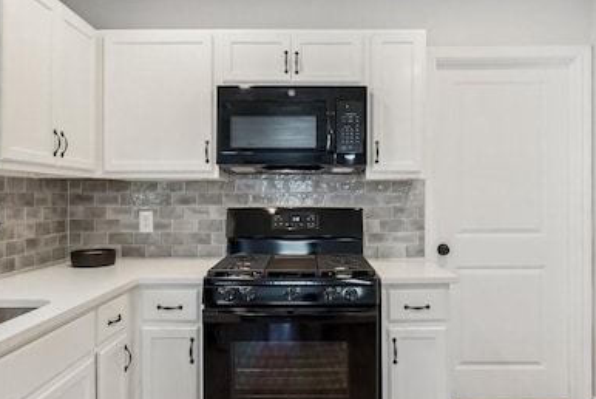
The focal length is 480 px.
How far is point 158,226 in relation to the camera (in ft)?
9.57

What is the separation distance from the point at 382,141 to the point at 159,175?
1205 mm

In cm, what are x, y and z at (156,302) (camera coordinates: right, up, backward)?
(-64, -47, -224)

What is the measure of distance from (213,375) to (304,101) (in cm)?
137

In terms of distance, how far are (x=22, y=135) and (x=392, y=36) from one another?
1776 mm

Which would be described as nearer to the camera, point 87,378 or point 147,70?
point 87,378

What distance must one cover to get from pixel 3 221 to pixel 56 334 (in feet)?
3.28

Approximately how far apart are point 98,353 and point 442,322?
145 centimetres

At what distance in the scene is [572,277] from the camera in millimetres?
2771

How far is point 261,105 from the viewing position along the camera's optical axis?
8.12ft

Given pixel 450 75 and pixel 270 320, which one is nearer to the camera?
pixel 270 320

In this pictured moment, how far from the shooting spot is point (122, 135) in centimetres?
263

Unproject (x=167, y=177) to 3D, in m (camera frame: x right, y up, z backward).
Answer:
(-0.69, 0.12, -2.63)

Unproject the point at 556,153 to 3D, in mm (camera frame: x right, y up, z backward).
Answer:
(1601, 281, -2822)

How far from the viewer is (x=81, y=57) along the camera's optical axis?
2.45m

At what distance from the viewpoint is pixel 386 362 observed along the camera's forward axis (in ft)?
7.08

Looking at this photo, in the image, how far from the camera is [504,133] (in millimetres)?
2862

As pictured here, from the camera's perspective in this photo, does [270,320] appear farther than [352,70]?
No

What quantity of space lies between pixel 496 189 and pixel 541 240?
418 mm

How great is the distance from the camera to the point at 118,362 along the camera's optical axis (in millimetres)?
2061

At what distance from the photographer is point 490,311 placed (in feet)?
9.38
